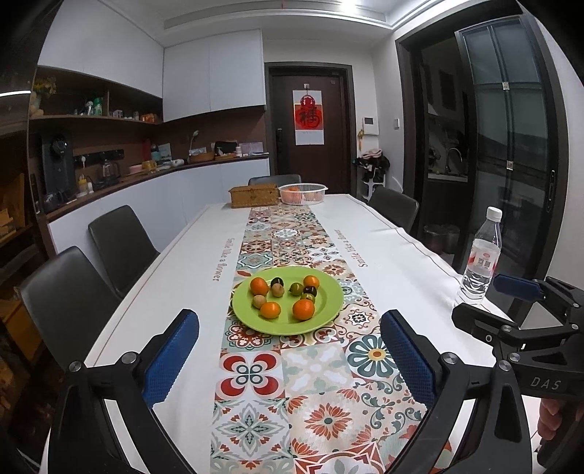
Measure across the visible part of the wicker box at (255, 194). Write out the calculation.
Real span ~ 25.0 cm
Opposite edges: (231, 197), (278, 193)
Apparent span = sqrt((278 - 231)**2 + (197 - 193)**2) = 47 px
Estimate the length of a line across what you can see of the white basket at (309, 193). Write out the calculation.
Real span ~ 23.0 cm
Opposite edges: (280, 194), (324, 194)
Apparent span = 324 - 280 = 44 px
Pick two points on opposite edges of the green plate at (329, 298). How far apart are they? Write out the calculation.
Real span ~ 21.5 cm
Opposite edges: (232, 300), (343, 300)
Apparent span = 343 - 232 = 111 px
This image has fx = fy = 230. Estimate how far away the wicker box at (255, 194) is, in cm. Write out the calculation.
Depth = focal length * real span / apparent span = 230 * 25.0 / 47 = 122.3 cm
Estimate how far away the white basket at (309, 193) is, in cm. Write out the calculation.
Depth = focal length * real span / apparent span = 230 * 23.0 / 44 = 120.2 cm
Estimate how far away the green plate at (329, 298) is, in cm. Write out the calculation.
Depth = focal length * real span / apparent span = 230 * 21.5 / 111 = 44.5 cm
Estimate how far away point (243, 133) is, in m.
2.063
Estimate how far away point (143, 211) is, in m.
1.279
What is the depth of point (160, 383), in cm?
6.8
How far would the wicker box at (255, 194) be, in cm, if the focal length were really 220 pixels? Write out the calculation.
Depth = focal length * real span / apparent span = 220 * 25.0 / 47 = 117.0 cm
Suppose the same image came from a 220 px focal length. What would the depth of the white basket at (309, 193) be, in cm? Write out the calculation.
Depth = focal length * real span / apparent span = 220 * 23.0 / 44 = 115.0 cm
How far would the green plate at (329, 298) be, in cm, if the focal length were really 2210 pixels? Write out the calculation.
Depth = focal length * real span / apparent span = 2210 * 21.5 / 111 = 428.1 cm
